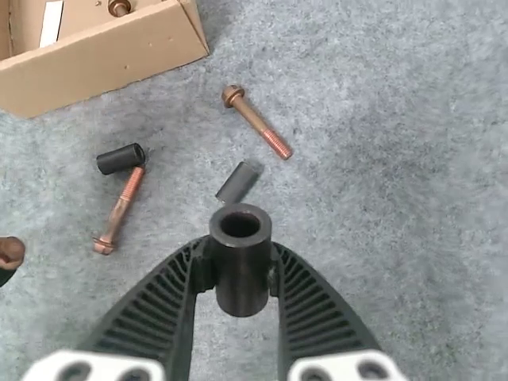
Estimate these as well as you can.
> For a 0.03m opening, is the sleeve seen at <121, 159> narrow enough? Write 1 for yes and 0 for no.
1
